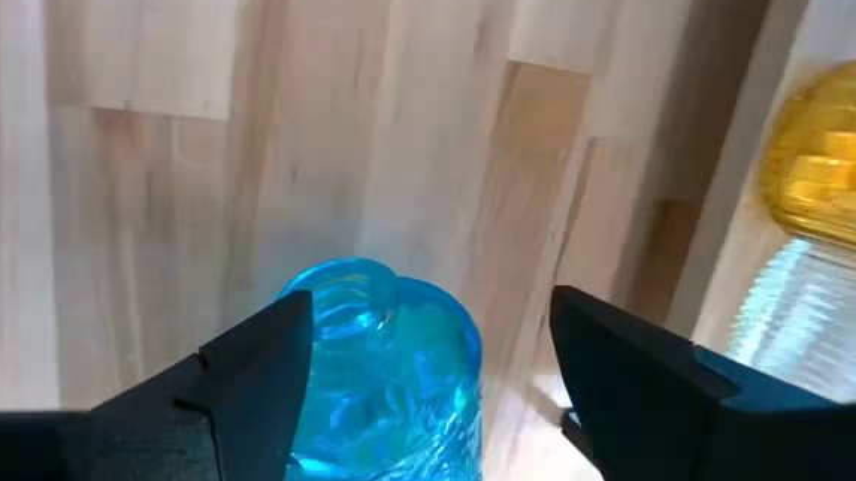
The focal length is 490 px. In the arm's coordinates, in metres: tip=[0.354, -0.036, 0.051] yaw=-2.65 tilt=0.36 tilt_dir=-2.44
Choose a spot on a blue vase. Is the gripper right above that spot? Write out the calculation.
Blue vase: pixel (389, 424)
Where the gripper would land: (356, 236)
Gap right in the image: about -0.009 m (measured in the arm's xy plane; from this camera angle, the point appears right of the landing spot)
Gap up in the image: about -0.032 m
Image right, in the arm's axes = (cos(yaw), sin(yaw)) = (cos(-2.65), sin(-2.65)) = (-0.882, -0.472)
Image up, in the arm's axes = (-sin(yaw), cos(yaw)) = (0.472, -0.882)
Move = gap right * image right + gap up * image up = -0.009 * (-0.882, -0.472) + (-0.032) * (0.472, -0.882) = (-0.007, 0.032) m
Target = tip + move = (0.354, -0.036) + (-0.007, 0.032) = (0.347, -0.004) m
Length of the move = sqrt((-0.007)^2 + 0.032^2) = 0.033 m
Lined up (within 0.02 m)? 0.033 >= 0.02, so no
